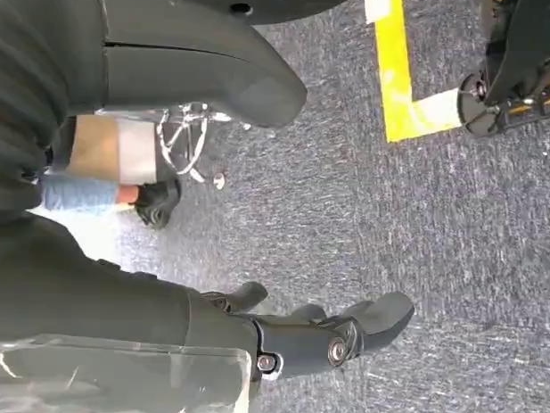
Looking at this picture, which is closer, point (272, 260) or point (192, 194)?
point (272, 260)

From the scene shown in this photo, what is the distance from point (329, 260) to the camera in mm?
816

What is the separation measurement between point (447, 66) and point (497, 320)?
40.7cm

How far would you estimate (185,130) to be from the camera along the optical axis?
1.28 meters

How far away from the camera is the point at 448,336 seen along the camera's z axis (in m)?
0.61

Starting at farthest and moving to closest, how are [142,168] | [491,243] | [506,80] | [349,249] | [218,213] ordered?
[142,168]
[218,213]
[349,249]
[491,243]
[506,80]

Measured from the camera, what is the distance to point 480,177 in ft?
1.85

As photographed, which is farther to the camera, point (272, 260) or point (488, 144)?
point (272, 260)

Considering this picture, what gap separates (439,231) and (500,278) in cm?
11.7

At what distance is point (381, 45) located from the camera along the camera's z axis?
0.70 m

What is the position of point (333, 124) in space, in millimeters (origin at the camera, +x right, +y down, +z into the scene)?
(124, -170, 795)

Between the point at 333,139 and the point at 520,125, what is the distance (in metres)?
0.36

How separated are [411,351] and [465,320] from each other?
0.413 feet

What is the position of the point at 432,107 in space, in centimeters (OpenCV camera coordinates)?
(26.3, -16.5, 62.3)

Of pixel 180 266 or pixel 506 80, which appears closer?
pixel 506 80

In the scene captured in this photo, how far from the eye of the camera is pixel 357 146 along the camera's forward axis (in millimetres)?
746

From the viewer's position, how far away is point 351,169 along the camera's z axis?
761 millimetres

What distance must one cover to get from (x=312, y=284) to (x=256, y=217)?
0.25 meters

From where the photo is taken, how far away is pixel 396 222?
0.68 meters

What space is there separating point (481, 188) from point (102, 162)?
125.1cm

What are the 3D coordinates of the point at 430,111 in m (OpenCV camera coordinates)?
(0.260, -0.160, 0.627)

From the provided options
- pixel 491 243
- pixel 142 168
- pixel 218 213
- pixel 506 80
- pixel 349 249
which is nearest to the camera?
pixel 506 80

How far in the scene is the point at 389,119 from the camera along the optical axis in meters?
0.69
